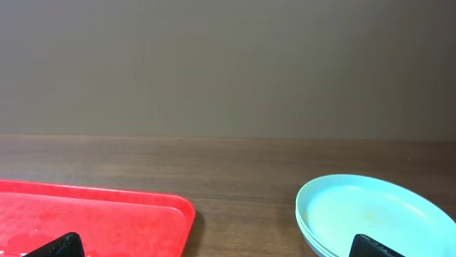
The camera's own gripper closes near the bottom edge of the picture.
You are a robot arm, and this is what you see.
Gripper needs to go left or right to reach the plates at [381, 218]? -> right
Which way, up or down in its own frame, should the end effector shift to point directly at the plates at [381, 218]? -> down
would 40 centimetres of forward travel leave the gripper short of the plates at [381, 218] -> nope
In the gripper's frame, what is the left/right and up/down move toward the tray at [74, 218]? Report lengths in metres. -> left 0.200 metres and down 0.182 metres
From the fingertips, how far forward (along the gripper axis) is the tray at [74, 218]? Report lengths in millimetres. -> 233 millimetres
